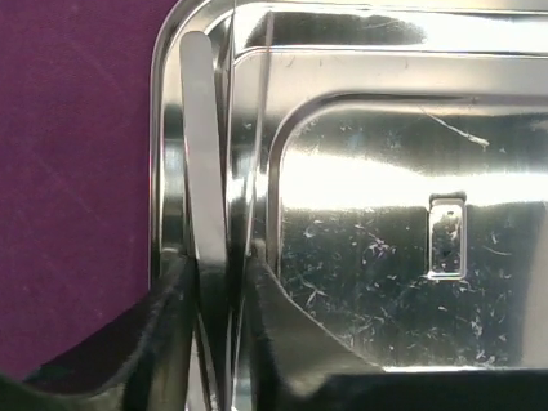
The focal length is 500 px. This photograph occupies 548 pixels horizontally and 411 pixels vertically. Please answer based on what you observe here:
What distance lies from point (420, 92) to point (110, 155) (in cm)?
9.8

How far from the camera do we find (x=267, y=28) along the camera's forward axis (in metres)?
0.148

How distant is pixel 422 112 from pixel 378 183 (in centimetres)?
2.6

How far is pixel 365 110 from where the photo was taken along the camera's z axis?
153mm

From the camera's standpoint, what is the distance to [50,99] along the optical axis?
14.8 cm

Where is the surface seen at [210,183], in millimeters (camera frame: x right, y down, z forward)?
(-17, -6, 131)

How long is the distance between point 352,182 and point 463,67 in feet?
0.166

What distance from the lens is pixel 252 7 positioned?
147 millimetres

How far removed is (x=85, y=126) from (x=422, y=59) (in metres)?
0.105

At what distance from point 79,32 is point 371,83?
0.297 feet

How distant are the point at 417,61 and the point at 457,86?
0.051ft

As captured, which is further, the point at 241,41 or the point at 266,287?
the point at 241,41

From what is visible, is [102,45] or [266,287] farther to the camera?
[102,45]

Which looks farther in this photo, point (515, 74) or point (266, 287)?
point (515, 74)

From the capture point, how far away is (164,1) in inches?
5.89

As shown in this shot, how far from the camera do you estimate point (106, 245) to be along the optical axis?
152mm

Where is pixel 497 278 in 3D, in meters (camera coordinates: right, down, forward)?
(0.071, 0.023, 0.164)

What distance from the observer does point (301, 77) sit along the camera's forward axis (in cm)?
15.0

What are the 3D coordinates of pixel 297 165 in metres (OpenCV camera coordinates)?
(0.007, -0.012, 0.152)

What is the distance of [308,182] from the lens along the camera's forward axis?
0.502 feet

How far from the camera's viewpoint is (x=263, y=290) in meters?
0.113
